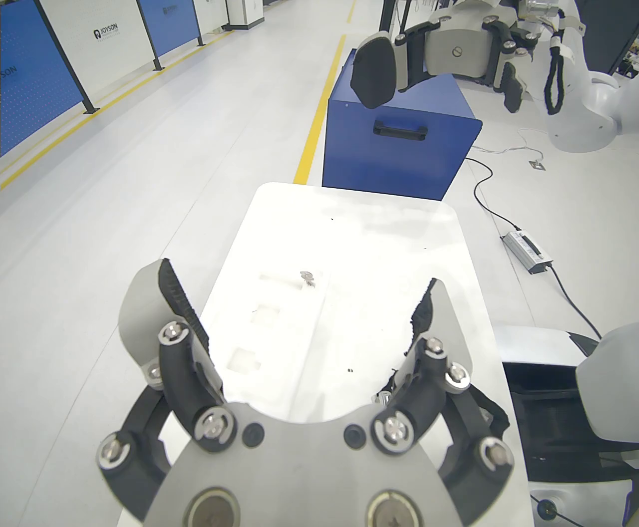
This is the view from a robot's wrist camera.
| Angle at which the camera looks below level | 51 deg |
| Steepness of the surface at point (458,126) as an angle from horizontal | 88 deg |
